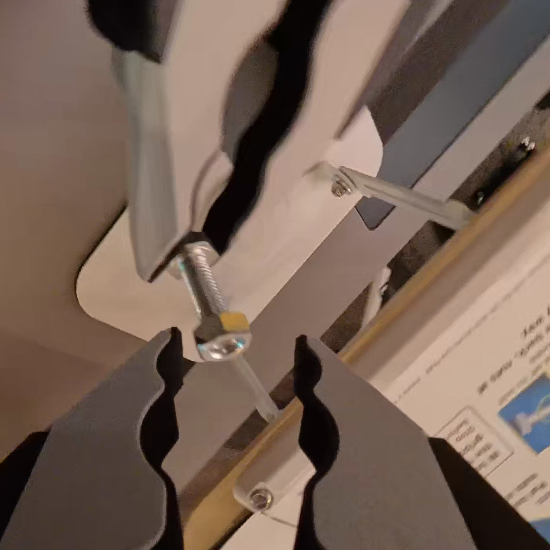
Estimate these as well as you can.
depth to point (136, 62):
0.125 metres.
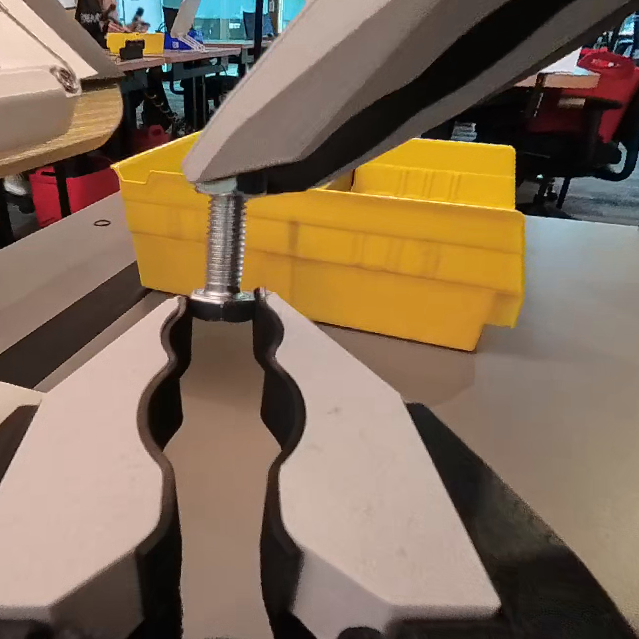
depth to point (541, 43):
0.137 metres.
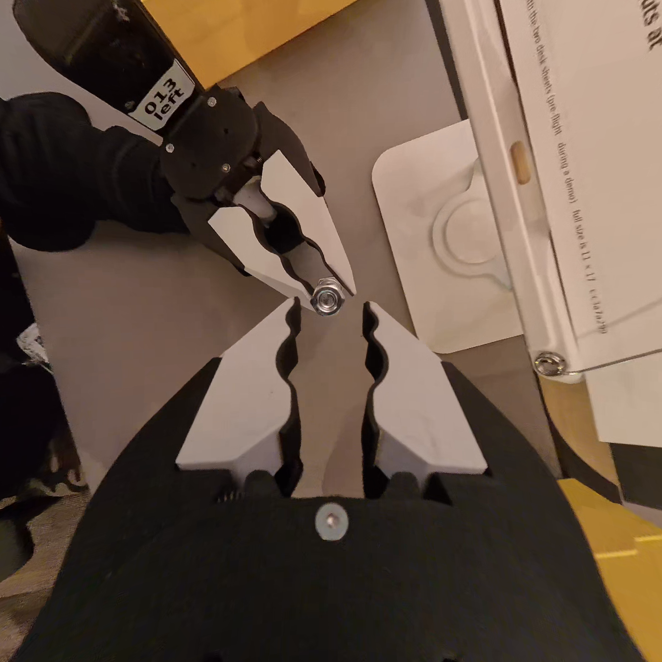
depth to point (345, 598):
0.041 metres.
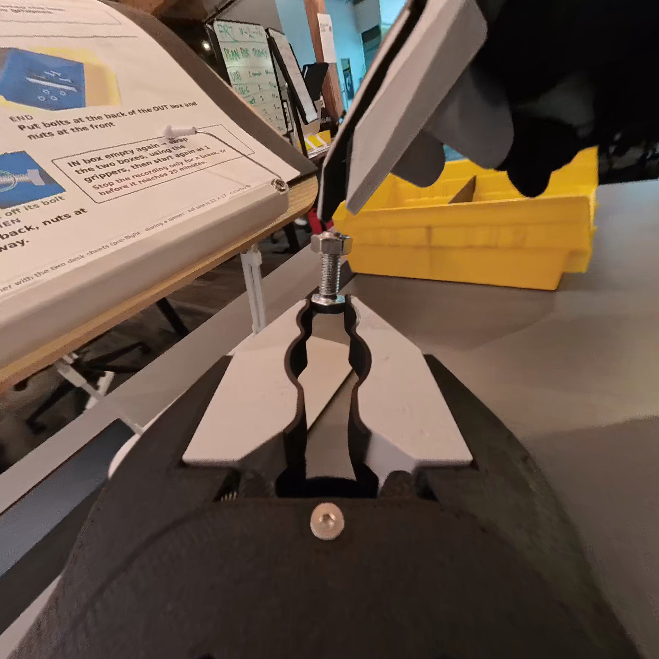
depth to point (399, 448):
0.065 metres.
